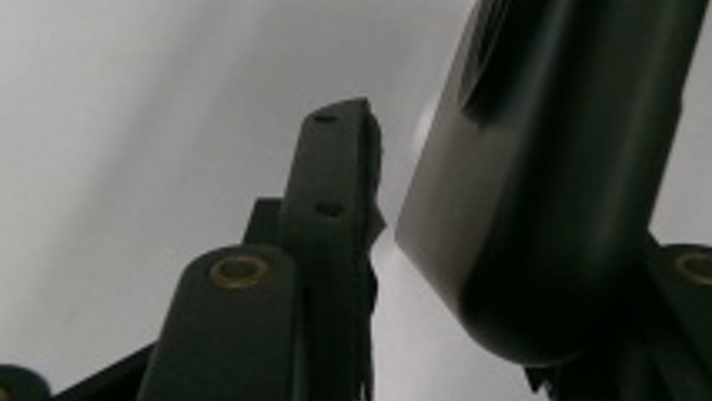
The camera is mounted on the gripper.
Question: What is the distance between the camera and the surface at column 446, row 21?
Answer: Approximately 0.238 m

Question: How far is the surface at column 579, row 198 from where the picture was taken?
Answer: Approximately 0.075 m

Question: I need the depth offset of the surface at column 61, row 155 relative to the surface at column 623, row 225, please.
Answer: Approximately 0.147 m

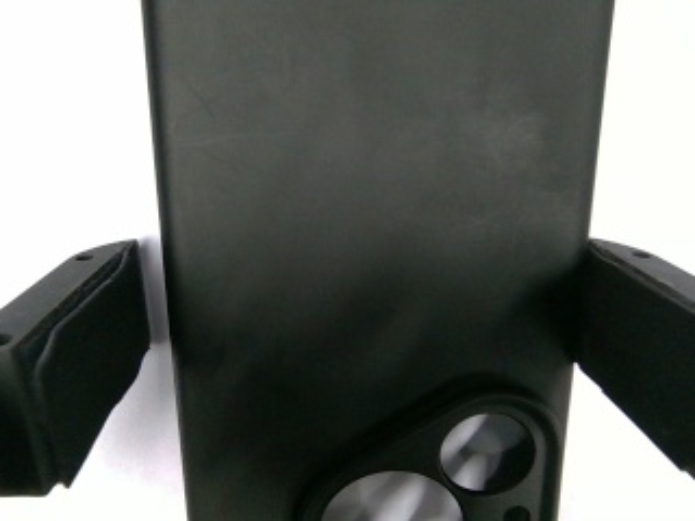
Question: What is the distance between the camera and the surface at column 339, row 409?
Answer: Approximately 0.085 m

Question: How far is the surface at column 31, row 257 from where the picture was taken?
Answer: Approximately 0.094 m

